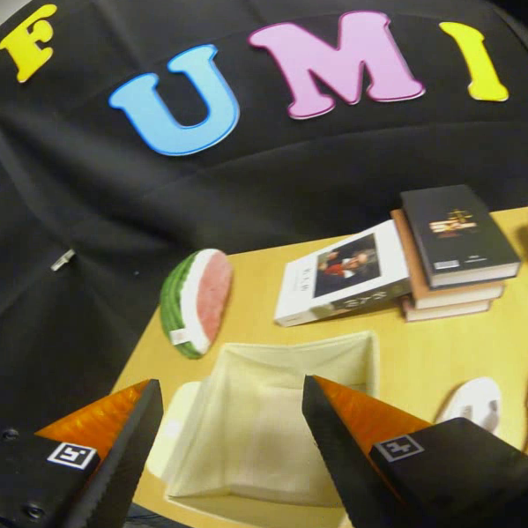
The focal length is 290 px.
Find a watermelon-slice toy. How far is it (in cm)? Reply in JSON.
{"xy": [196, 301], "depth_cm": 60.9}
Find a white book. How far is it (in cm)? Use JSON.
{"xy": [344, 282], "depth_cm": 48.7}
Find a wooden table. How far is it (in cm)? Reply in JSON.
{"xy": [454, 353], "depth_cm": 34.9}
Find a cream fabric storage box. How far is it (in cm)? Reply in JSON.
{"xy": [269, 419], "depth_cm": 40.2}
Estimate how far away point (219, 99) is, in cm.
61.9
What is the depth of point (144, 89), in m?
0.621
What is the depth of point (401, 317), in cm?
46.1
